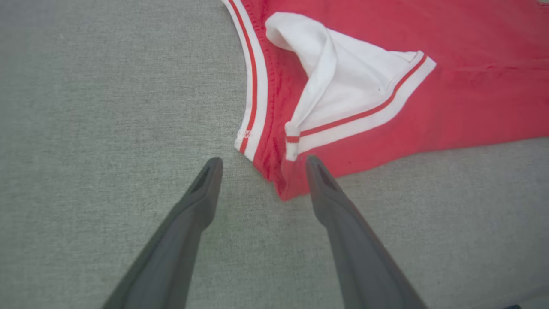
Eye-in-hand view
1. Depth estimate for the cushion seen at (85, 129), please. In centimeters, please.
14.4 cm.
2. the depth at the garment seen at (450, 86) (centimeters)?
17.9 cm.
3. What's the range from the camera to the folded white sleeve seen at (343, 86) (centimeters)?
14.5 cm.
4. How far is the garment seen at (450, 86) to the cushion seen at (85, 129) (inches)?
11.5 in.
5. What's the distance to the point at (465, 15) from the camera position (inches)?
8.8 in.
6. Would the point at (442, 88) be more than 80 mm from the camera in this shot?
Yes.
